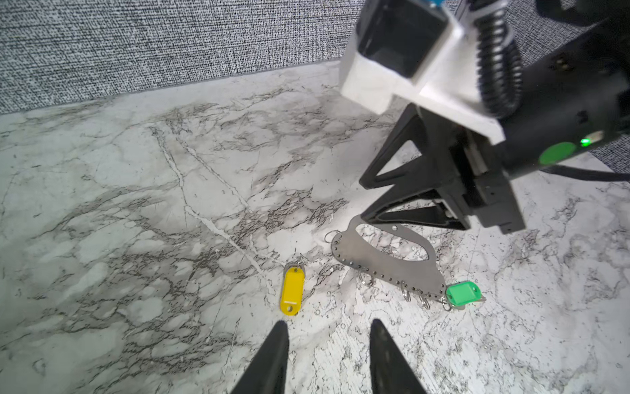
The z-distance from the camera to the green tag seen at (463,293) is 268 mm.
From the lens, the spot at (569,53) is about 109 mm away.
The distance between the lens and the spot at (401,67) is 100 mm.
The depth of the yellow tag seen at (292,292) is 252 mm.
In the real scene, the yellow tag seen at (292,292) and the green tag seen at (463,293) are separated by 211 mm, point to point.
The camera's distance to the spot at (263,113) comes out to 405 mm.
